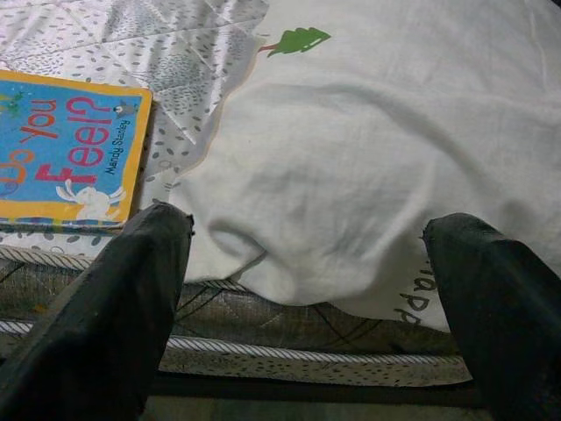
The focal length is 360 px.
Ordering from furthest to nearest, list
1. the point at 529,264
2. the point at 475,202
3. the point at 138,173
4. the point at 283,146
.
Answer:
the point at 138,173
the point at 283,146
the point at 475,202
the point at 529,264

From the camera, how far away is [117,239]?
72mm

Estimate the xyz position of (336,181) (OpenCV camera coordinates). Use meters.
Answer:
(0.034, -0.017, 0.218)

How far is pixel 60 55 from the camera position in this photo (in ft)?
1.266

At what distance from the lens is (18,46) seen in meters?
0.381

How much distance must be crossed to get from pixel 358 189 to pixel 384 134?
0.036 metres

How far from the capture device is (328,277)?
232 millimetres

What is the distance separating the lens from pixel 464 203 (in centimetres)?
20.1

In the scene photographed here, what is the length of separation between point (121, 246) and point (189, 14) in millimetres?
521

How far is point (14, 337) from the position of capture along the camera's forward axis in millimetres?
297

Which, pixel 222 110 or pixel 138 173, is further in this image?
pixel 138 173

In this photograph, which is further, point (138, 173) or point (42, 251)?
point (138, 173)

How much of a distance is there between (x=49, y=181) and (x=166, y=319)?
267 millimetres

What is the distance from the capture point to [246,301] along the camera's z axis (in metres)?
0.279

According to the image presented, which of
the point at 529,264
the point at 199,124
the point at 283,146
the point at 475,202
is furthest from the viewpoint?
the point at 199,124

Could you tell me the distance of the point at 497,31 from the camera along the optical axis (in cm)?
25.0

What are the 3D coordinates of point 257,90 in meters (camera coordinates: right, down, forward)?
(-0.017, -0.083, 0.252)

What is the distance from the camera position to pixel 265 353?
1.010ft

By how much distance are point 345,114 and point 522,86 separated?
107mm

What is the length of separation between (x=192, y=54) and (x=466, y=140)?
35.8cm

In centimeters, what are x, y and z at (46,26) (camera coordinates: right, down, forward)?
(-27.0, -21.0, 41.0)

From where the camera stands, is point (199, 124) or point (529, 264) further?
point (199, 124)

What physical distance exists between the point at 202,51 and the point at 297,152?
0.997 feet
